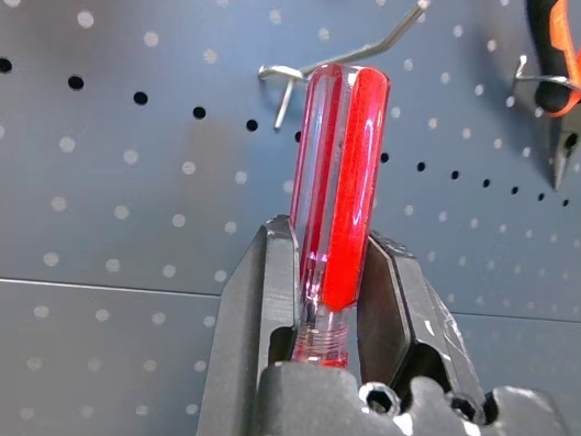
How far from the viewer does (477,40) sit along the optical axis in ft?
0.790

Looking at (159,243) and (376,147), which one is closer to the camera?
(376,147)

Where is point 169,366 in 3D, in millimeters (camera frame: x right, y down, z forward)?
(-62, 76, 222)

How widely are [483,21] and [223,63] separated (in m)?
0.151

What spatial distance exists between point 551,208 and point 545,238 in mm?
21

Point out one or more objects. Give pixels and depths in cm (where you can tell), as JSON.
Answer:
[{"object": "bare metal hook", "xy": [371, 51]}, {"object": "red-handled screwdriver", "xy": [339, 186], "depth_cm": 15.7}]

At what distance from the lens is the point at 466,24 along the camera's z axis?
0.777ft

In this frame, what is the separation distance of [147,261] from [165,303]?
23 millimetres

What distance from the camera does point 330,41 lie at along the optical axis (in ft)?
0.703

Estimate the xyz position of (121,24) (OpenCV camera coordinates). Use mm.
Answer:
(-72, -83, 184)

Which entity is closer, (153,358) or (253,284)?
(253,284)

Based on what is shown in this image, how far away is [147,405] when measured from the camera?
0.730 feet

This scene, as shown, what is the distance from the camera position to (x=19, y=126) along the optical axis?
7.10 inches

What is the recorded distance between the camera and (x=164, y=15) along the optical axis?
0.619ft

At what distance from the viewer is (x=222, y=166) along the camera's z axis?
0.686 ft

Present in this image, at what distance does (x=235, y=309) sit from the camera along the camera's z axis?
12.6 centimetres

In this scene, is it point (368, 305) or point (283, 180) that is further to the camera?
point (283, 180)

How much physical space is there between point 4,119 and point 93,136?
0.111 ft
